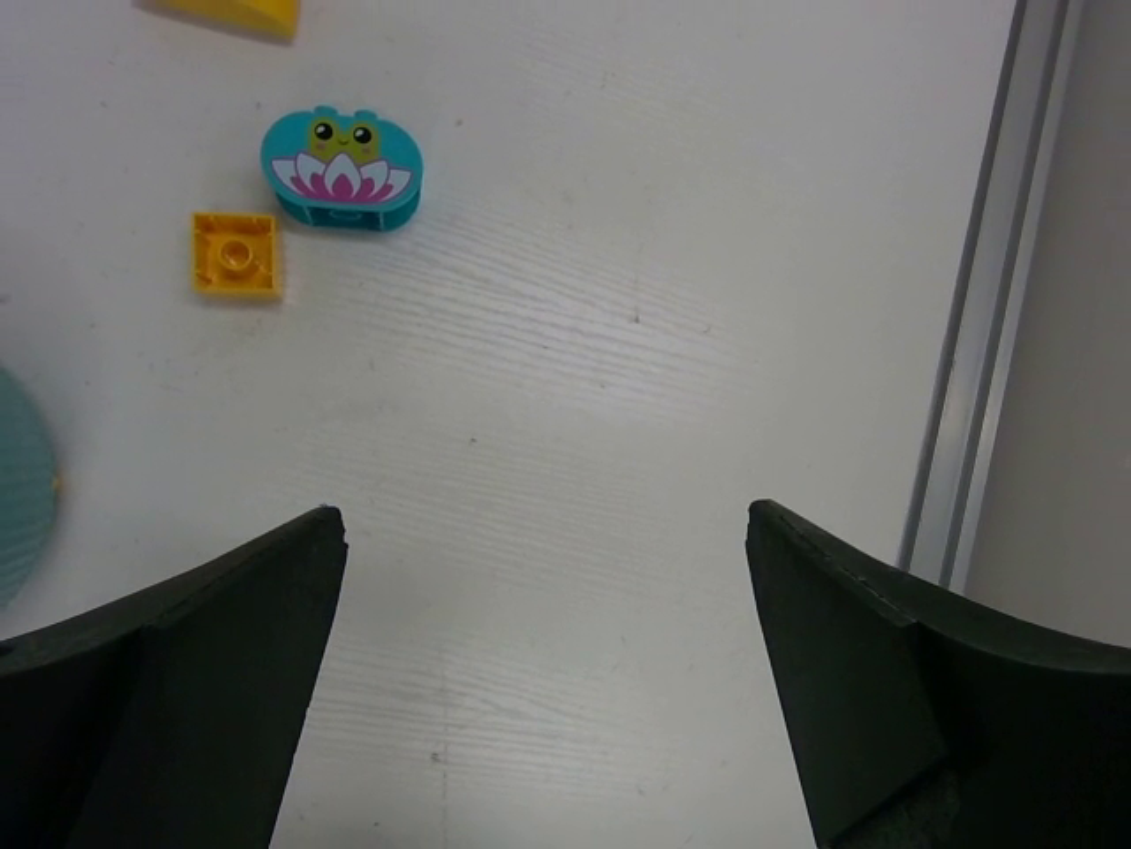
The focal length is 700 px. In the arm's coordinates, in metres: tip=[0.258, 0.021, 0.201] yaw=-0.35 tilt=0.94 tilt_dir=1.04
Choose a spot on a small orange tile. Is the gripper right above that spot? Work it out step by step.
Small orange tile: pixel (234, 246)
Where the gripper would land: (465, 490)
Offset right in the picture ≈ -0.097 m
Offset up in the picture ≈ 0.102 m
Picture right, in the arm's axes = (cos(yaw), sin(yaw)) = (cos(-0.35), sin(-0.35)) = (0.939, -0.343)
Picture up, in the arm's axes = (-sin(yaw), cos(yaw)) = (0.343, 0.939)
Move = offset right · picture right + offset up · picture up = -0.097 · (0.939, -0.343) + 0.102 · (0.343, 0.939) = (-0.056, 0.129) m
Target = tip + move = (0.258, 0.021) + (-0.056, 0.129) = (0.202, 0.150) m
Length of the move = √((-0.056)² + 0.129²) = 0.141 m
Lined up (within 0.02 m)? 0.141 ≥ 0.02, so no
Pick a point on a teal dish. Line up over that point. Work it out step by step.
Teal dish: pixel (25, 441)
Where the gripper would land: (465, 490)
Offset right in the picture ≈ -0.162 m
Offset up in the picture ≈ 0.022 m
Picture right, in the arm's axes = (cos(yaw), sin(yaw)) = (cos(-0.35), sin(-0.35)) = (0.939, -0.343)
Picture up, in the arm's axes = (-sin(yaw), cos(yaw)) = (0.343, 0.939)
Move = offset right · picture right + offset up · picture up = -0.162 · (0.939, -0.343) + 0.022 · (0.343, 0.939) = (-0.145, 0.076) m
Target = tip + move = (0.258, 0.021) + (-0.145, 0.076) = (0.113, 0.097) m
Length of the move = √((-0.145)² + 0.076²) = 0.164 m
Lined up before the move (within 0.02 m)? 0.164 ≥ 0.02, so no
